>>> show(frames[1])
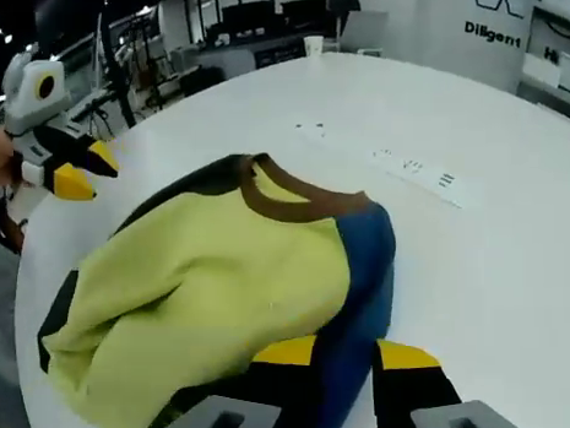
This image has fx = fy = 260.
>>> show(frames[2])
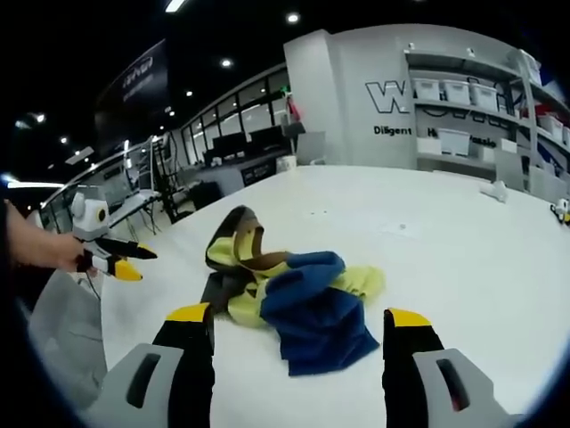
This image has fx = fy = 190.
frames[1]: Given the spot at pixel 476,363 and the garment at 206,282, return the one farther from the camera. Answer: garment at 206,282
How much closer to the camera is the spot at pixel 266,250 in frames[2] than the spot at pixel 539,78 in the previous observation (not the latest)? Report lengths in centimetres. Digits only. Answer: 47.5
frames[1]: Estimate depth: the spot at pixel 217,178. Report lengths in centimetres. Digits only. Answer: 28.4
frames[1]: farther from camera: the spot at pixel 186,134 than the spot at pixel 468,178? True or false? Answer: true
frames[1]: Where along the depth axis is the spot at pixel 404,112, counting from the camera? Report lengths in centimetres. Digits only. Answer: 38.2
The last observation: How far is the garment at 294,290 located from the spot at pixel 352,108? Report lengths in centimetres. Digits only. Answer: 271.3
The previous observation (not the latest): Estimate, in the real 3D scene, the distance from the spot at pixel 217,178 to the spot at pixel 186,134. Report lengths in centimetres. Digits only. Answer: 22.7
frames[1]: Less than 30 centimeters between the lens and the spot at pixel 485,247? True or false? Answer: true
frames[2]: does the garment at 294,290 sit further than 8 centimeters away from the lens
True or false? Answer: true
